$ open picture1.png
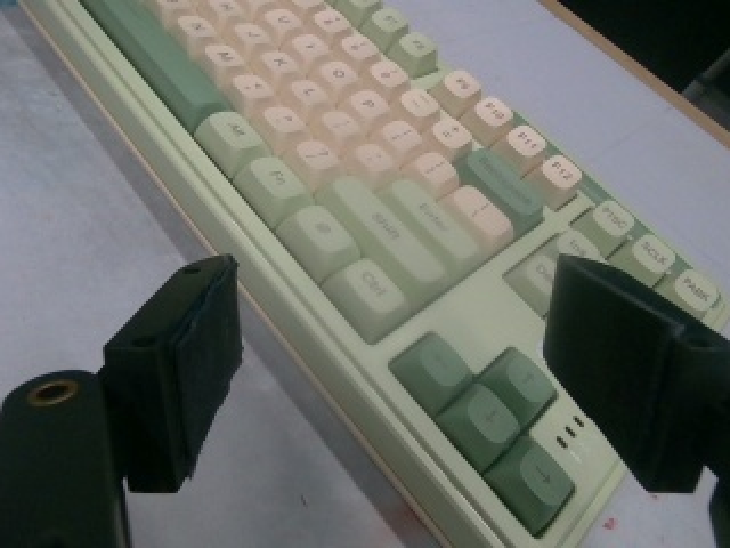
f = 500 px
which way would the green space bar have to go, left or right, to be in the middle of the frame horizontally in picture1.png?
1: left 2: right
2

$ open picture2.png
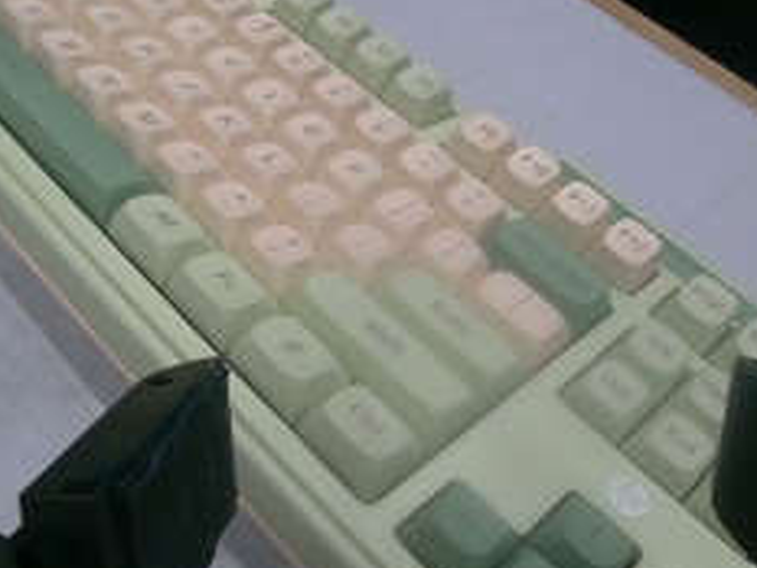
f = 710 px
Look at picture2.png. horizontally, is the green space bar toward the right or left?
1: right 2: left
2

